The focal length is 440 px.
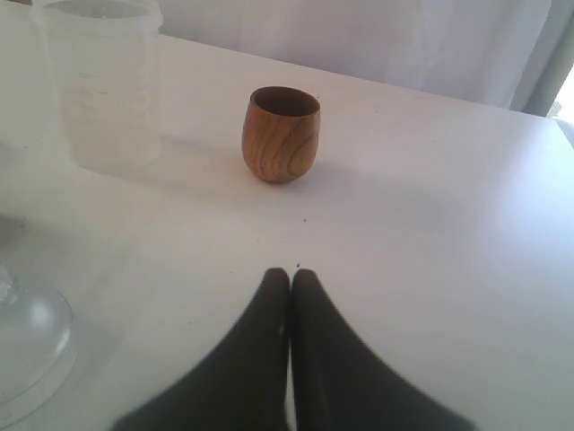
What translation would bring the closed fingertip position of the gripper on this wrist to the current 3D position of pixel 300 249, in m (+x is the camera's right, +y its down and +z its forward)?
(0.011, 0.012, 0.251)

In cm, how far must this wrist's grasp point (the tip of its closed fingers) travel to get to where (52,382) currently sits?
20.1

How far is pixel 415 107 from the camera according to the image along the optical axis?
660 mm

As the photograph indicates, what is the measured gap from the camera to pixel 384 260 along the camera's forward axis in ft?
1.223

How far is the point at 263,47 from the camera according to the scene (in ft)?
2.468

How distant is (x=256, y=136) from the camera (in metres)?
0.407

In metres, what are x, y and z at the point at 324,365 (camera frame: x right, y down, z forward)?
(0.006, 0.028, 0.074)

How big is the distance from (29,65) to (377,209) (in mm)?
496

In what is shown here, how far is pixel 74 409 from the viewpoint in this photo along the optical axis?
9.57 inches

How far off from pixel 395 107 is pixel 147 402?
526 mm

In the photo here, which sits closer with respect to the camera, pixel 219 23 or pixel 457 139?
pixel 457 139

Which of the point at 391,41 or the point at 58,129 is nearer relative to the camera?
the point at 58,129

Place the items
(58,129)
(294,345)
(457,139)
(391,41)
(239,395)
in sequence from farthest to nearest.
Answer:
(391,41)
(457,139)
(58,129)
(294,345)
(239,395)

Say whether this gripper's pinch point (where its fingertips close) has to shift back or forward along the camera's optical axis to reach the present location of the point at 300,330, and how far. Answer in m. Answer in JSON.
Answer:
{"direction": "back", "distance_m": 0.029}

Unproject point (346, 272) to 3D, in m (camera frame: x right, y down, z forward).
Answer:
(0.049, 0.062, 0.356)

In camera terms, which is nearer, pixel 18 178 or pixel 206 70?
pixel 18 178

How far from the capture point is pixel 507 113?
2.243 feet

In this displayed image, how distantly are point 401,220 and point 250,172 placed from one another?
0.517 ft

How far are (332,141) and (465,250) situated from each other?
0.683 feet

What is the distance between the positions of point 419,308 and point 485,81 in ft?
1.687

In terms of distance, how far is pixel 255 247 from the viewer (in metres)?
0.365

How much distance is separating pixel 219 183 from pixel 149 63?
0.410 feet

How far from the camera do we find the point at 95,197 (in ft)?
1.280

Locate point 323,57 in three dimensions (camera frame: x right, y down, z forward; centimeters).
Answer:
(6.2, -23.0, 74.3)

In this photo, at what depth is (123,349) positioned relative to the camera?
0.904 feet

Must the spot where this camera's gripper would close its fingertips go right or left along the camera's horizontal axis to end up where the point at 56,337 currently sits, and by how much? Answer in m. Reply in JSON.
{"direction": "left", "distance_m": 0.137}

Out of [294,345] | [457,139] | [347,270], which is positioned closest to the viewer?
[294,345]
